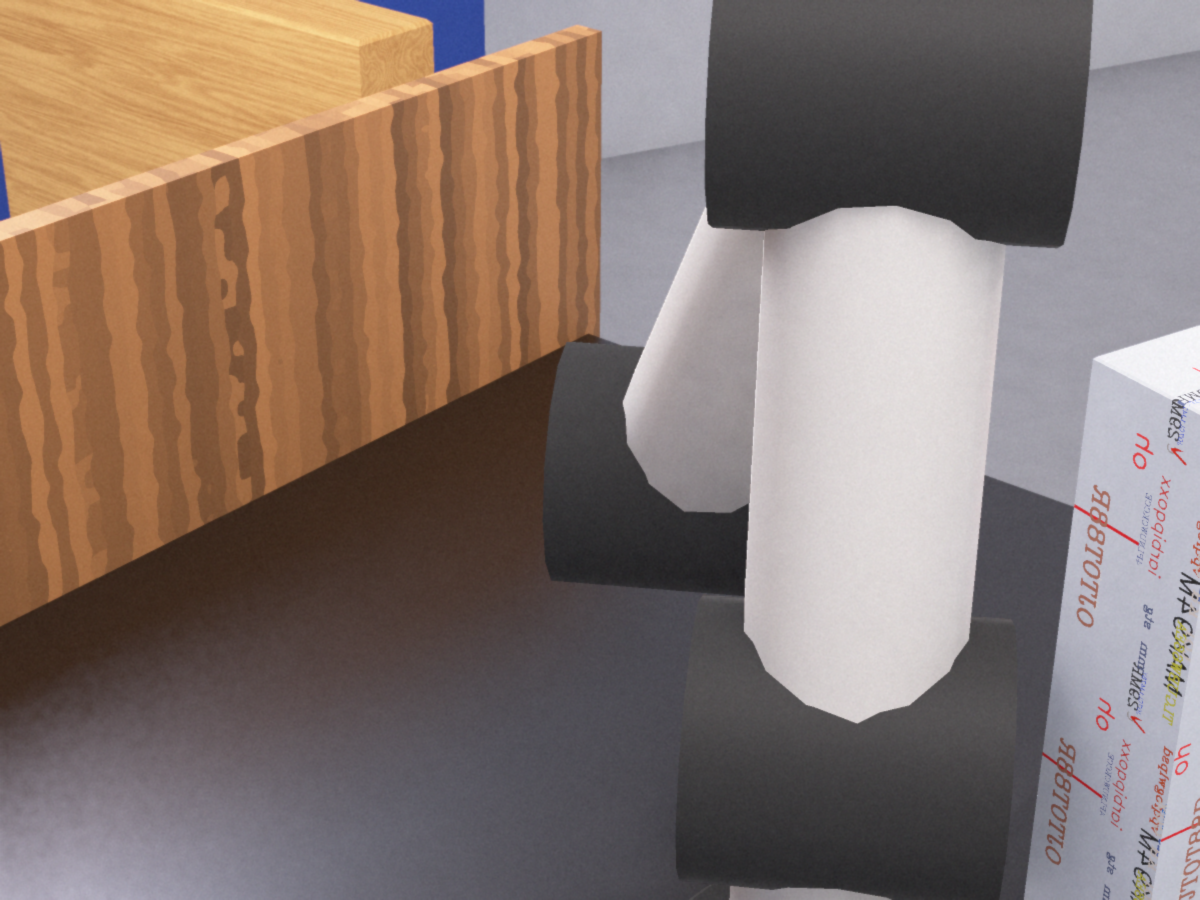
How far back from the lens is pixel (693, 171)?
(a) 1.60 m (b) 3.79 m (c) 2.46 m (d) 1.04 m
(b)
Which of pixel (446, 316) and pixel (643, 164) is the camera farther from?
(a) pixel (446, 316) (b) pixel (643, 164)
(b)
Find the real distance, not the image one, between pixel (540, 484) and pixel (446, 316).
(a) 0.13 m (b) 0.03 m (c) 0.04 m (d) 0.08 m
(a)
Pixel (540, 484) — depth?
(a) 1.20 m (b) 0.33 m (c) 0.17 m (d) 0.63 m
(a)
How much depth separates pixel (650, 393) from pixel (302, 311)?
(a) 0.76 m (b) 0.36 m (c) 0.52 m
(b)
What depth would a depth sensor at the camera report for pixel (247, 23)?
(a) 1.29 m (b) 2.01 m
(b)
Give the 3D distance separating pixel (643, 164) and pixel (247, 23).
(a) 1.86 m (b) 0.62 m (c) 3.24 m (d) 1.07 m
(a)
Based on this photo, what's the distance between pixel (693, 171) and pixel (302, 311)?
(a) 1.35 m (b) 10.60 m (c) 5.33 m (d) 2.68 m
(d)
